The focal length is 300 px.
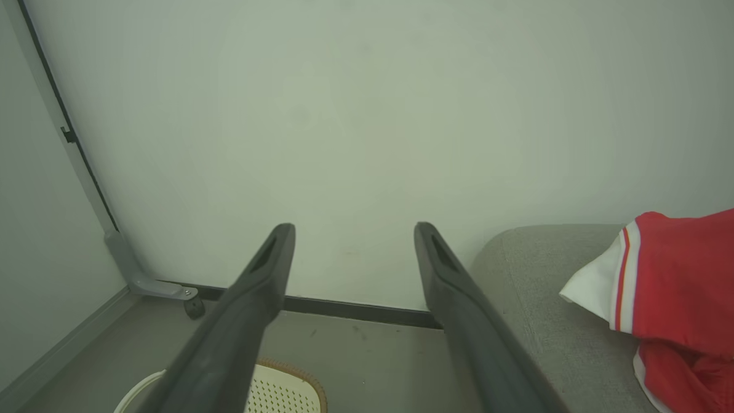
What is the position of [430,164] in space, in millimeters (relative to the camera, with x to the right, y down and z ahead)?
(113, -77, 544)

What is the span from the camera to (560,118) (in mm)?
465

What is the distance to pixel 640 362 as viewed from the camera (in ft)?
0.74

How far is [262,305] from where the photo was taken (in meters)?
0.08

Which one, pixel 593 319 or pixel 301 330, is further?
pixel 301 330

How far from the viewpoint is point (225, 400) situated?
0.191 feet

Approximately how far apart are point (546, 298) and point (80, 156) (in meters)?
0.98

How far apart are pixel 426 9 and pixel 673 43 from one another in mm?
338

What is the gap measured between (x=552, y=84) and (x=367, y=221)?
1.282 feet

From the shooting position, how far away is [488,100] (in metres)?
0.48

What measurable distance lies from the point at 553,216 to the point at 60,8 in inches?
39.96

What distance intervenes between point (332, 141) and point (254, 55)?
0.20 metres

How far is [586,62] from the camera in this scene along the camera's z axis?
16.75 inches

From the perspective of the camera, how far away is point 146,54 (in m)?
0.57

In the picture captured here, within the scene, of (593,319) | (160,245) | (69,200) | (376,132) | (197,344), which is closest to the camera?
(197,344)

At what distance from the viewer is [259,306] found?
0.258ft

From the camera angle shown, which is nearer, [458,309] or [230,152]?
[458,309]

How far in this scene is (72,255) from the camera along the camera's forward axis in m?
0.68

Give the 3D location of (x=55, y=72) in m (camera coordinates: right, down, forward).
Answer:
(-0.675, -0.293, 0.623)

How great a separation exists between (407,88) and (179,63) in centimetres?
42.7

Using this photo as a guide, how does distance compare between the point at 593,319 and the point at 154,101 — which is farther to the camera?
the point at 154,101

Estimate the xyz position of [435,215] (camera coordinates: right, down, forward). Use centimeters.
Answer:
(13.3, 1.7, 58.5)

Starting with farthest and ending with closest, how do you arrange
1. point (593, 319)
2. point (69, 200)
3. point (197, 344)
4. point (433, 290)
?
point (69, 200)
point (593, 319)
point (433, 290)
point (197, 344)
